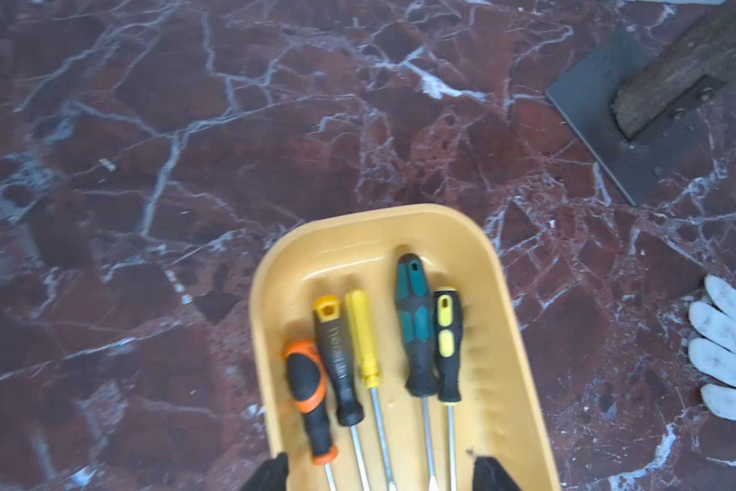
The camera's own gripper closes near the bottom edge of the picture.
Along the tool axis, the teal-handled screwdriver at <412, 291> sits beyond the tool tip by 16.4 centimetres.
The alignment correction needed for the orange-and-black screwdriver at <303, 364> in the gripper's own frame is 5.1 centimetres left and 6.8 centimetres down.
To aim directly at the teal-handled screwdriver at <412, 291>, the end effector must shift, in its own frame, down.
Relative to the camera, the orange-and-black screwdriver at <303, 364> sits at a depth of 23.8 centimetres.
